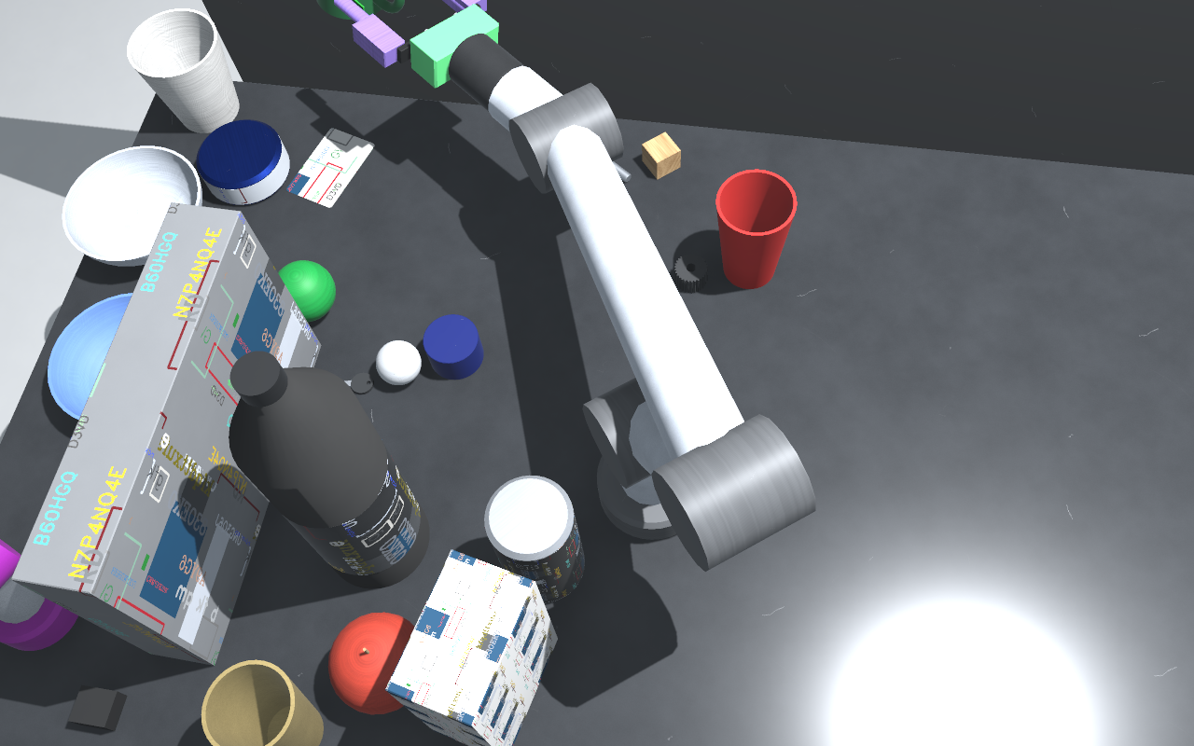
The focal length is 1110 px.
Q: What's the range from the camera to the box near <476, 654>?
A: 28.6 inches.
Q: Say how much deeper the surface at <659, 159> sits than the can near <536, 534>.
A: 10.3 inches farther.
Q: Compute the depth of the key near <361, 383> in camera coordinates.
A: 39.6 inches.
Q: depth check: the surface at <1110, 477> vs the bowl near <127, 202>, which is farther
A: The bowl near <127, 202> lies farther out.
Q: Between the box near <476, 654> and the bowl near <127, 202>, what's the distance?
A: It comes to 25.6 inches.
